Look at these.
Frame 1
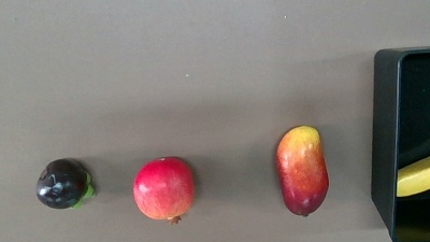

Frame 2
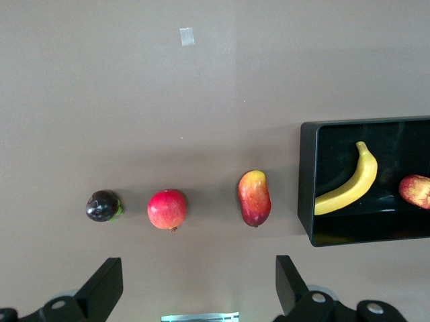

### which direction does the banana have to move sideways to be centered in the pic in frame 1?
left

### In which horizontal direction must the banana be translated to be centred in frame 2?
left

